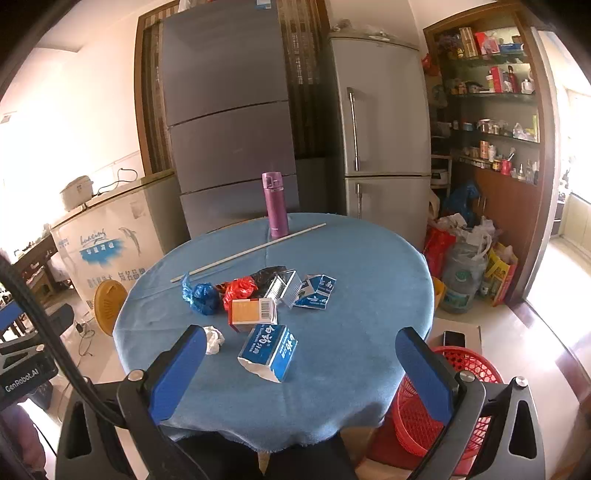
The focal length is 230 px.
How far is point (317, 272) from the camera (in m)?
0.556
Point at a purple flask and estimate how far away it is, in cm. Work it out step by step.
Pixel: (275, 205)
Edge pixels: (271, 171), (279, 238)
Apparent size = √((279 - 271)² + (238 - 171)²) = 67 px
Actual size ≈ 22.1 cm
Distance from the camera = focal length · actual size / apparent size = 230 · 22.1 / 67 = 75.9 cm
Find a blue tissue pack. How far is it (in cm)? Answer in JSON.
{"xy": [270, 351], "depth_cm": 32.0}
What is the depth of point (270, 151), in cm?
90.0
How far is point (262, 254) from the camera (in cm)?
67.0
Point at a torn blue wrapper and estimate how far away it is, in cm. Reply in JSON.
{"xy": [318, 292], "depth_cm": 47.1}
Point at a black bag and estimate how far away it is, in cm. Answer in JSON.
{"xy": [268, 275], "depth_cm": 47.5}
